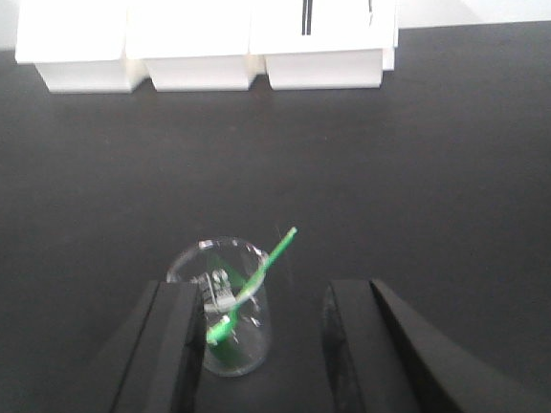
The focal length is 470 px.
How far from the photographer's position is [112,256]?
1.163 feet

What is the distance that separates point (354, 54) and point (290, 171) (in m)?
0.174

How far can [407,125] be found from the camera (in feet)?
1.509

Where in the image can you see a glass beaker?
(237, 351)

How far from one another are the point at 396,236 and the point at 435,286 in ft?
0.164

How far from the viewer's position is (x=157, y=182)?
429mm

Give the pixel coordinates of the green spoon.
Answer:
(256, 274)

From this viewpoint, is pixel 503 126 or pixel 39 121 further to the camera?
pixel 39 121

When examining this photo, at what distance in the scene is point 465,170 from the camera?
39.2 cm

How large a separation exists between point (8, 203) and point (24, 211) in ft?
0.091

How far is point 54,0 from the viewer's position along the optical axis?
623 mm

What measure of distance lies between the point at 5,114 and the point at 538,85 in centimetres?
62.4

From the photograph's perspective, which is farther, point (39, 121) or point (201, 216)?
point (39, 121)

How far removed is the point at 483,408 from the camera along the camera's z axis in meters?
0.066

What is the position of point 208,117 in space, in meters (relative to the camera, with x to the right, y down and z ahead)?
(-0.076, -0.100, 0.526)

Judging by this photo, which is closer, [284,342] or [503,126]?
[284,342]

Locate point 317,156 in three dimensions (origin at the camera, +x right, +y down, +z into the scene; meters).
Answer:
(0.038, -0.046, 0.434)

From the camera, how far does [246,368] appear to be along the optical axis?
0.862ft

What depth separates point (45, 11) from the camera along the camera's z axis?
61.9 centimetres
